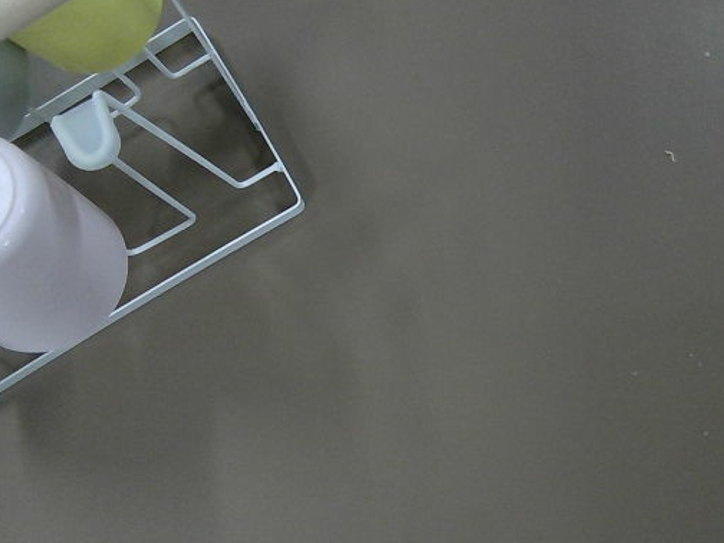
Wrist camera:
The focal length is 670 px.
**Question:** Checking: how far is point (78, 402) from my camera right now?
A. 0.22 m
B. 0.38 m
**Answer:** B

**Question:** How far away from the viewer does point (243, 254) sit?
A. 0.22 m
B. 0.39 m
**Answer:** B

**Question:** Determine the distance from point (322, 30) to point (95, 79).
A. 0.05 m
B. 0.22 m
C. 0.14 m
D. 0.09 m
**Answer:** C

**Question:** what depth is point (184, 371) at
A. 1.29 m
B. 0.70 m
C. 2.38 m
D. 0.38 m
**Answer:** D

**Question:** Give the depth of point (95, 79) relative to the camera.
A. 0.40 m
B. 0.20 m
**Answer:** A

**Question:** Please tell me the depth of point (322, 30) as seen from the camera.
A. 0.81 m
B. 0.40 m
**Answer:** B

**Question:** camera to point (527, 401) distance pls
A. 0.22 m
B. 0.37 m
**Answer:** B

